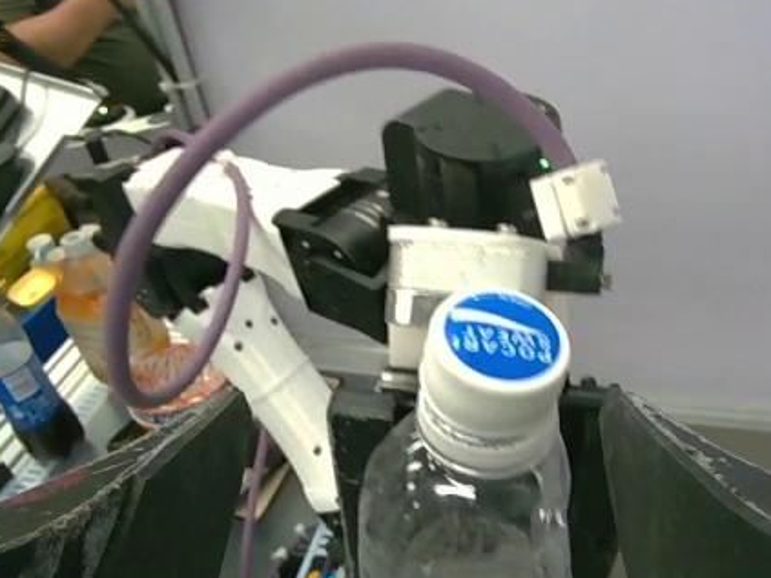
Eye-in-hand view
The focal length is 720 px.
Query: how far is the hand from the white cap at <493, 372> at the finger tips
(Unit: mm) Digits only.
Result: 17
